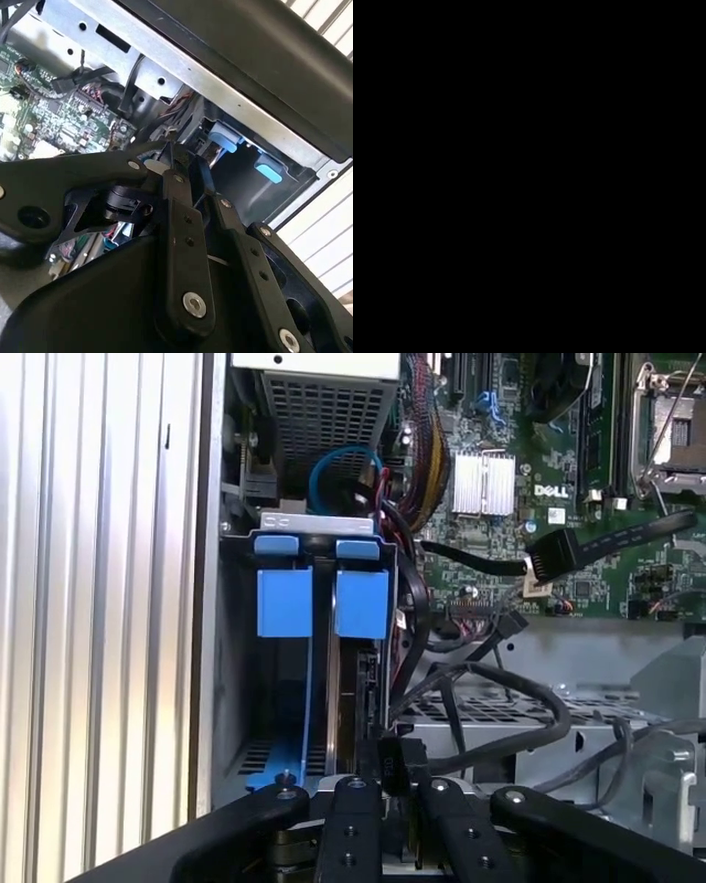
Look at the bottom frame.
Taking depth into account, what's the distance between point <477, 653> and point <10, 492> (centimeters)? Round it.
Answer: approximately 35 cm
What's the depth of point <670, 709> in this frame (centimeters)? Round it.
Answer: approximately 26 cm
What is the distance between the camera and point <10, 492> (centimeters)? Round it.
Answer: approximately 31 cm
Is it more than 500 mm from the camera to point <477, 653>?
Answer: no
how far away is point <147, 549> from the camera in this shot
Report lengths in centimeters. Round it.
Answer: approximately 32 cm
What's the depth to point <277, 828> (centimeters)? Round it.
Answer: approximately 10 cm
